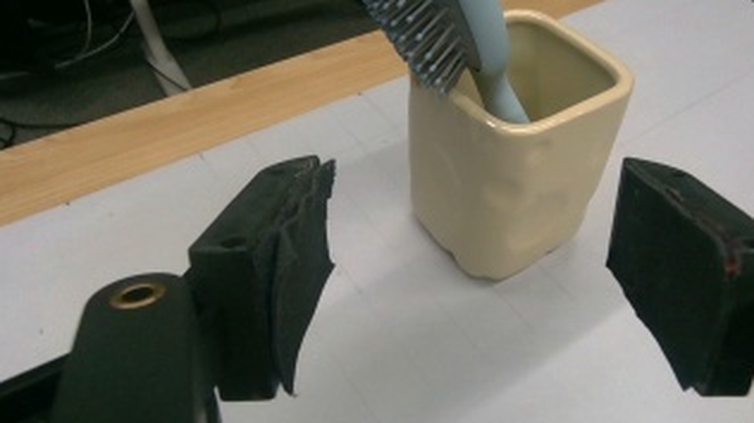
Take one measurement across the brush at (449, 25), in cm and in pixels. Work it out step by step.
Real size ≈ 4.0 cm
Opposite edges: (394, 46), (499, 7)
Size in the image = √((499 - 394)² + (46 - 7)²) = 112 px
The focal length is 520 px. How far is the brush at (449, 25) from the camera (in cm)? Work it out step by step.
Depth = focal length · real size / size in the image = 520 · 4.0 / 112 = 18.6 cm
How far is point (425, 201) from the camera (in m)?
0.28
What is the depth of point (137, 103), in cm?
141.4
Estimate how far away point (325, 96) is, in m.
0.41
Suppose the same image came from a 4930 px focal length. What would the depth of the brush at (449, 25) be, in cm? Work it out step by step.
Depth = focal length · real size / size in the image = 4930 · 4.0 / 112 = 176.1 cm
